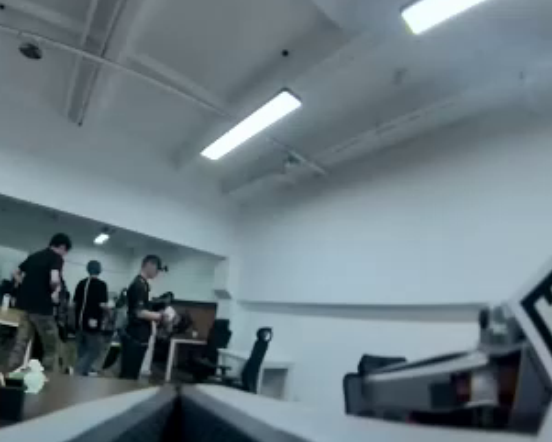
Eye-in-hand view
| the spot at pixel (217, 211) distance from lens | 169.6 in |
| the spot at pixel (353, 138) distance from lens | 121.6 in |
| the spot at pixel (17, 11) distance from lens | 60.6 in |
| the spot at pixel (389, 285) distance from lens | 112.2 in |
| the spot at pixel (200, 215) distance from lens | 160.1 in |
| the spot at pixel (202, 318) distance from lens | 175.3 in |
